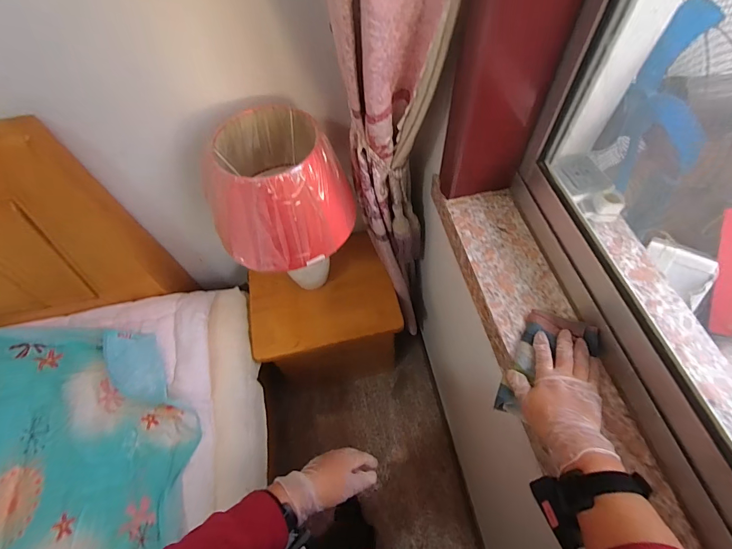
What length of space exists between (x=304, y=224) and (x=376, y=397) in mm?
817

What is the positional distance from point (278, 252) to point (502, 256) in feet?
1.305

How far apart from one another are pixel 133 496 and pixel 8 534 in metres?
0.244

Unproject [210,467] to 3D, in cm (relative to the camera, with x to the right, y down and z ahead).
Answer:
(-33.1, 41.3, 76.9)

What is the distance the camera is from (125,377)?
2.633 feet

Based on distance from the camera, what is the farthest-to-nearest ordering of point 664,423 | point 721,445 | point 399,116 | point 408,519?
point 408,519, point 399,116, point 664,423, point 721,445

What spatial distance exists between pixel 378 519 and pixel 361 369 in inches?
17.80

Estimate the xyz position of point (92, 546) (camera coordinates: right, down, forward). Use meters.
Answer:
(-0.525, 0.522, 0.691)

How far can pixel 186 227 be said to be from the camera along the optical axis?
997 millimetres

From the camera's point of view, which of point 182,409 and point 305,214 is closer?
point 305,214

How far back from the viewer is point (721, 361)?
49.9 centimetres

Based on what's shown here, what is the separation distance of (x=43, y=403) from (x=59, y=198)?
18.72 inches

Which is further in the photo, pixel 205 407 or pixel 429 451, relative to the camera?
pixel 429 451

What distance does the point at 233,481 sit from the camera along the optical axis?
0.751m

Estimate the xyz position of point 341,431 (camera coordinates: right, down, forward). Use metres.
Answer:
(-0.085, 0.534, 1.229)

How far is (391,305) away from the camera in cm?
98.6

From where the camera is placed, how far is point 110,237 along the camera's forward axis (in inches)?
34.17

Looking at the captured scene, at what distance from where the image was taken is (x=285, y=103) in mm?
707

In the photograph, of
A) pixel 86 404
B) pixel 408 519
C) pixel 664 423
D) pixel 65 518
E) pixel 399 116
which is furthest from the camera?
pixel 408 519

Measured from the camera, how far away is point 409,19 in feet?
1.476

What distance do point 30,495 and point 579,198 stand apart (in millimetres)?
1222

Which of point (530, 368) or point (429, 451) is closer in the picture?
point (530, 368)

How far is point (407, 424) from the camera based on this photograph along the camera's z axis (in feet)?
3.993
